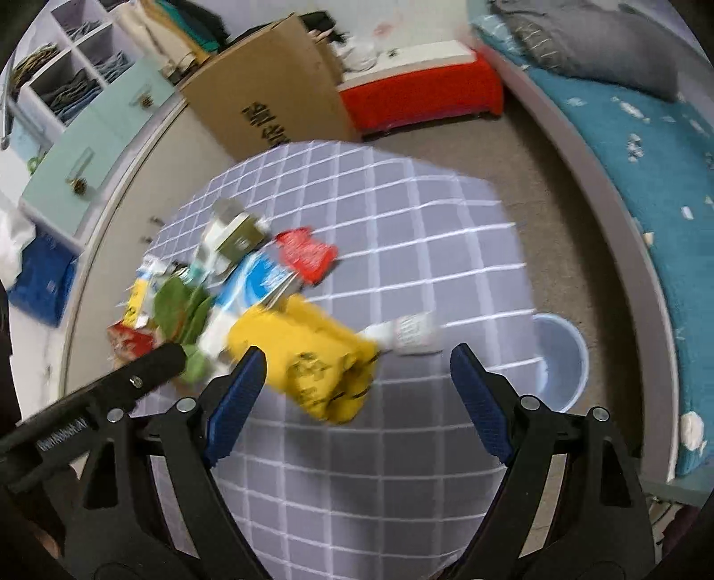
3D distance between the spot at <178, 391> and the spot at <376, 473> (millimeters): 220
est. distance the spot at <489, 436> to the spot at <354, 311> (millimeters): 144
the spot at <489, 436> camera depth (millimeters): 69
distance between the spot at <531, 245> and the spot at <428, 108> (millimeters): 815
